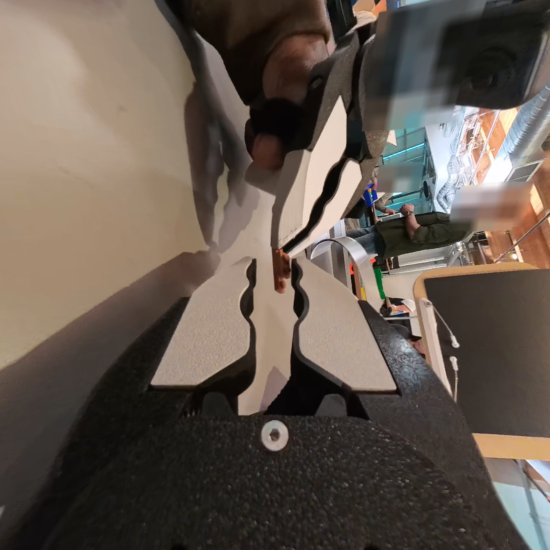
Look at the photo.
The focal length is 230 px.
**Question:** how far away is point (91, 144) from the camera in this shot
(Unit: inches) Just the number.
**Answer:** 4.2

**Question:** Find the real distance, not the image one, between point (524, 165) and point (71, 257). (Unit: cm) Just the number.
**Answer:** 481.5

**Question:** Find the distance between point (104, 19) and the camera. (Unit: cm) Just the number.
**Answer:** 12.3

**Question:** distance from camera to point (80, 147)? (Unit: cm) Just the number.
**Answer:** 10.3

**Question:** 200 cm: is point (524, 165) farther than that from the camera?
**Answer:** Yep

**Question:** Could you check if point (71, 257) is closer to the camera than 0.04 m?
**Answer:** Nope

